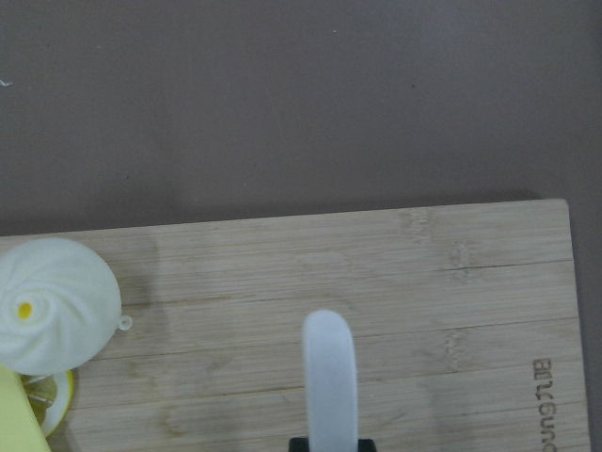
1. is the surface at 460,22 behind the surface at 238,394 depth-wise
Yes.
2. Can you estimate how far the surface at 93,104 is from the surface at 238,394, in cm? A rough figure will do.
17
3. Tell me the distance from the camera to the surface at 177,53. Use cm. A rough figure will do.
24
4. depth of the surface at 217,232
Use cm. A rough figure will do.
22
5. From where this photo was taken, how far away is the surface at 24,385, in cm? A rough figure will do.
21
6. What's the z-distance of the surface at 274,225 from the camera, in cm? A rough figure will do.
22
